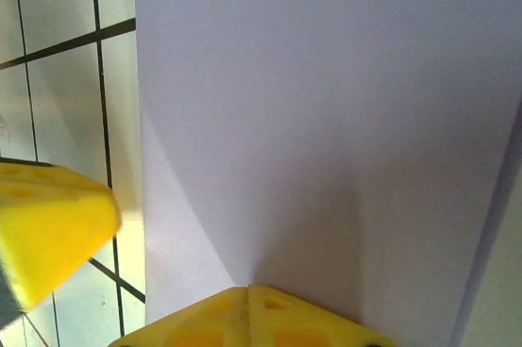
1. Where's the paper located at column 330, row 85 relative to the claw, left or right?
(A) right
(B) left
A
